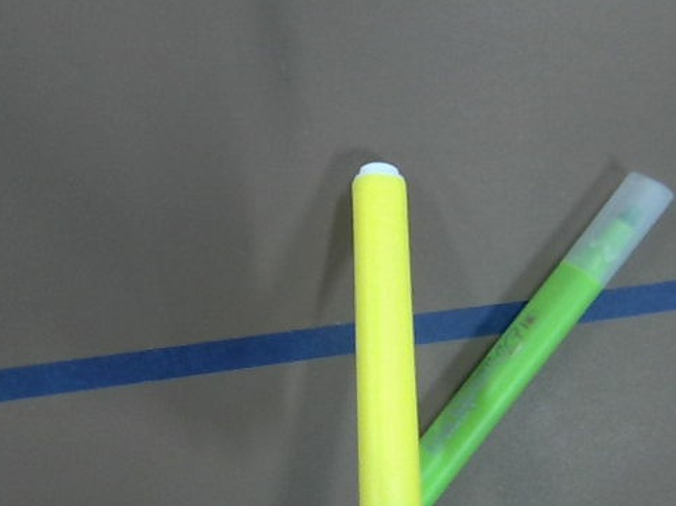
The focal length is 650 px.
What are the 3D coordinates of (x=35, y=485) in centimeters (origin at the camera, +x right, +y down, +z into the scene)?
(-9.4, 7.2, 20.3)

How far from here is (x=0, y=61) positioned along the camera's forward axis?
0.188 metres

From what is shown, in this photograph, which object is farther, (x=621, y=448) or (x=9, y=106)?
(x=621, y=448)

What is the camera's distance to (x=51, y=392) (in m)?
0.200

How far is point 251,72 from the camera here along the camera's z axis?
0.640 feet

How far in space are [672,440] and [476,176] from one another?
0.116 meters

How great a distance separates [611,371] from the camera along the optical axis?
0.716 ft

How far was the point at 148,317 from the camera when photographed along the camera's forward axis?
0.657 feet

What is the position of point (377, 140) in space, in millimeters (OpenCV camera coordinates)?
(12, -35, 201)

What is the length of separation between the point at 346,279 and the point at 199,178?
0.054 metres

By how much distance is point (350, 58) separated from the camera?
0.197 meters

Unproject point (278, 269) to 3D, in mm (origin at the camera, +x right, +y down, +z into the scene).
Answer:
(-18, 5, 203)

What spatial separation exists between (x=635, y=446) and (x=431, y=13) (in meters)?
0.159

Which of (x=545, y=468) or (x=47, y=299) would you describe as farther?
(x=545, y=468)

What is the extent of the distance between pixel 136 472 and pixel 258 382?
0.048 metres

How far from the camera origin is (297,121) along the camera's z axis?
0.649 ft

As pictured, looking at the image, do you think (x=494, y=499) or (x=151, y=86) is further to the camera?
(x=494, y=499)

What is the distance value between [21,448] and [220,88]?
0.126 m

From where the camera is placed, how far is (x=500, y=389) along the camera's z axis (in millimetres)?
202

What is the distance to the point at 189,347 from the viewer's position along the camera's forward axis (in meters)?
0.203

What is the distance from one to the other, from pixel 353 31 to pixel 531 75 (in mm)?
57
